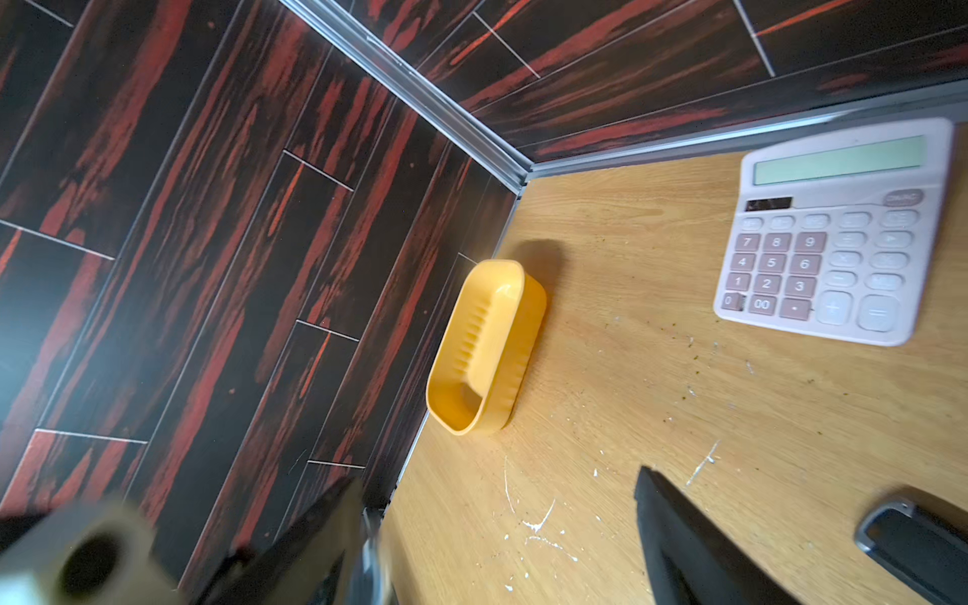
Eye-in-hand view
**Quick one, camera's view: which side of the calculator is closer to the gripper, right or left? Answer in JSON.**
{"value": "left"}

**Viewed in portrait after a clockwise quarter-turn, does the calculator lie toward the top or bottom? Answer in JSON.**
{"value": "bottom"}

